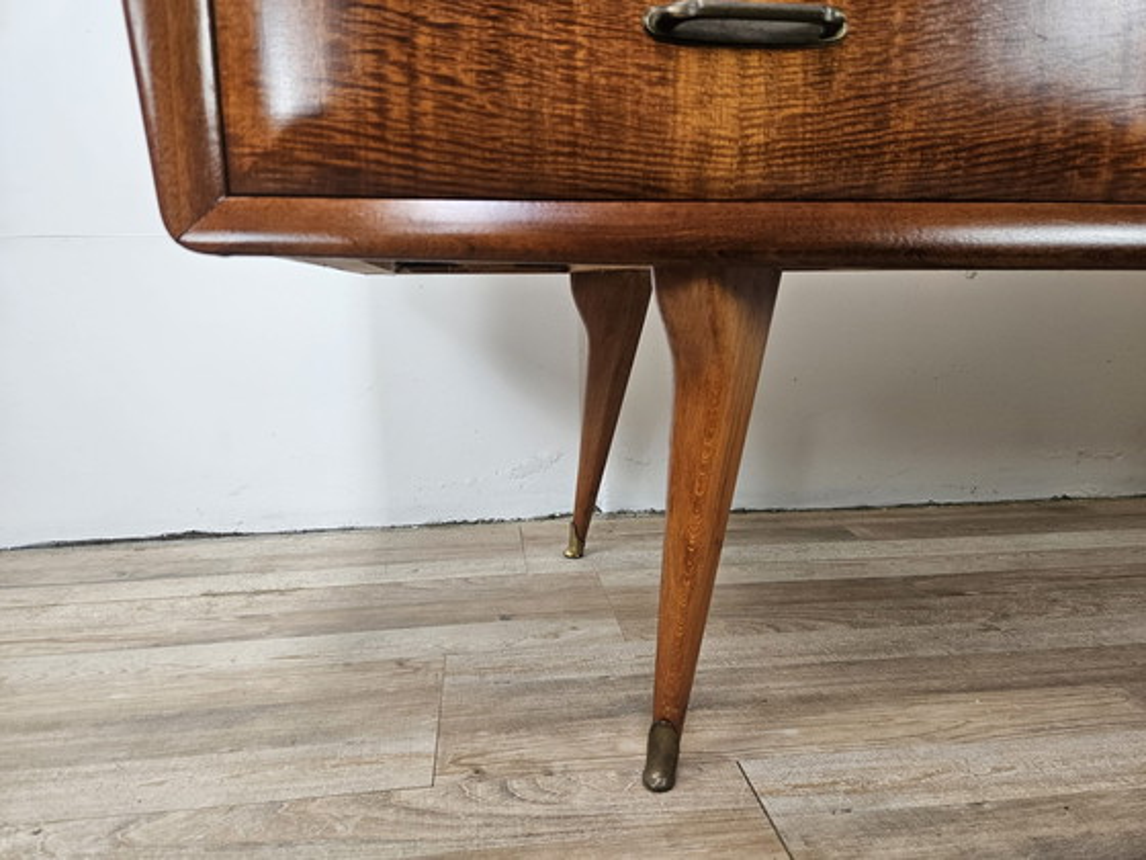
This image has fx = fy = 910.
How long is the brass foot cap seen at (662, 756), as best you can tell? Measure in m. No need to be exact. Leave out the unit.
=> 0.04
